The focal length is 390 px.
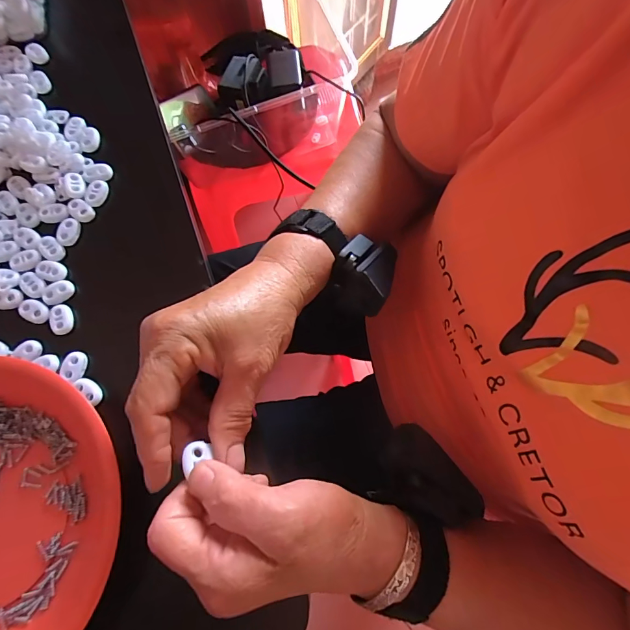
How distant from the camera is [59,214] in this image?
30.1 centimetres

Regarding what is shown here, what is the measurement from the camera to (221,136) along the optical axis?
0.58m

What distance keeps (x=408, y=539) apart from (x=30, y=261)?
321 mm

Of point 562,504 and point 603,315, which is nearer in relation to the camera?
point 603,315

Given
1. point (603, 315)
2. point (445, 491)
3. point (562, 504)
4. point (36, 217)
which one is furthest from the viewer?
point (36, 217)

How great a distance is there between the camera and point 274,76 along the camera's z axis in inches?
24.38

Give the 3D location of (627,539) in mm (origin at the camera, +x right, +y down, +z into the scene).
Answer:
(133, 96, 165)

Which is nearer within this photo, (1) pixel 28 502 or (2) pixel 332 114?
(1) pixel 28 502

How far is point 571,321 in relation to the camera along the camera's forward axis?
17.3 cm

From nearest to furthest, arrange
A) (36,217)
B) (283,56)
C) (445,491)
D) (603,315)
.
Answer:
1. (603,315)
2. (445,491)
3. (36,217)
4. (283,56)

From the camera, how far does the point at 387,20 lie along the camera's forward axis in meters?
1.07

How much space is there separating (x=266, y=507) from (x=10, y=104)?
1.257ft

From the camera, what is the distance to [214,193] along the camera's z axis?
0.65 metres

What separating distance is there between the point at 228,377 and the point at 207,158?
0.50 metres

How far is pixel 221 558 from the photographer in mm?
174

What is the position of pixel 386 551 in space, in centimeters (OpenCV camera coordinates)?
(3.8, 12.4, 20.3)

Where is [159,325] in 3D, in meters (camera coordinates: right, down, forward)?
(-0.079, 0.005, 0.198)

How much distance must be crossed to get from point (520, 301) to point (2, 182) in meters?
0.39

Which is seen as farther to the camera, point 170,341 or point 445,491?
point 445,491

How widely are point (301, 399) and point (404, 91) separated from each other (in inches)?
13.87

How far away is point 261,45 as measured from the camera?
688 millimetres

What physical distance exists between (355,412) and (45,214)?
0.36 metres

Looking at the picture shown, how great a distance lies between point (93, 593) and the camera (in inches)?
8.47
